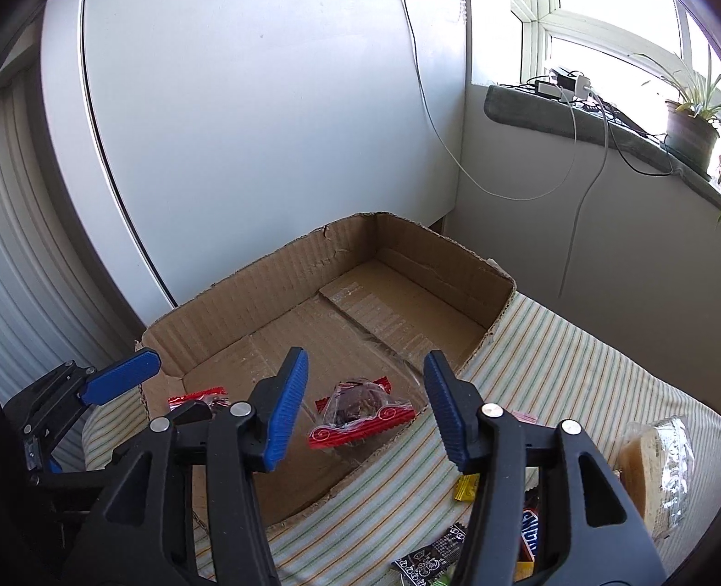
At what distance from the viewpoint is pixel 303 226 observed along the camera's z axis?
348 millimetres

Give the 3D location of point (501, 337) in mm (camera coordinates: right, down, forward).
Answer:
(127, 41, 231)

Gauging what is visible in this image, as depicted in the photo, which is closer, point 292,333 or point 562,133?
point 292,333

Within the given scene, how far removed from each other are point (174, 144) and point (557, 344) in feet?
1.28

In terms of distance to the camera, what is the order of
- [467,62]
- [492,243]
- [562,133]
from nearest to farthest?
1. [562,133]
2. [467,62]
3. [492,243]

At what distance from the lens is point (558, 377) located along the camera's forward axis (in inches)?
7.56

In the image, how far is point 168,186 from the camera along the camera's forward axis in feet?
0.65

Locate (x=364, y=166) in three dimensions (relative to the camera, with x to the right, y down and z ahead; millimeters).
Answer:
(5, -179, 373)

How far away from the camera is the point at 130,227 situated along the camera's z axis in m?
0.18

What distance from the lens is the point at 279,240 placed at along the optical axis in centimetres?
32.9

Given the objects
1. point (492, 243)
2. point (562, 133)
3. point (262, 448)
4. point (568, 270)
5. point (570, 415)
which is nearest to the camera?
point (262, 448)

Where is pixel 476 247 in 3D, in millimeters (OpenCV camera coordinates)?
(290, -113, 659)

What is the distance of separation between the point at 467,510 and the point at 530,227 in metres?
0.56

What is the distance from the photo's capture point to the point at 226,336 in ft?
0.75

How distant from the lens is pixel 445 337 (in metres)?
0.23

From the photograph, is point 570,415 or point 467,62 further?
point 467,62

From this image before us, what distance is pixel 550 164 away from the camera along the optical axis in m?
0.41

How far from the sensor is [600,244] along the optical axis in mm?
404

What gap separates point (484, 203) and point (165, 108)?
61.6 centimetres

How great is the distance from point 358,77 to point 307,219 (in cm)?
20.0

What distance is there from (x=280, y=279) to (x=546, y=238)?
0.54 metres

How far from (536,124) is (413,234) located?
410mm

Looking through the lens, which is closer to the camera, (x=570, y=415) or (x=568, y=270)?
(x=570, y=415)
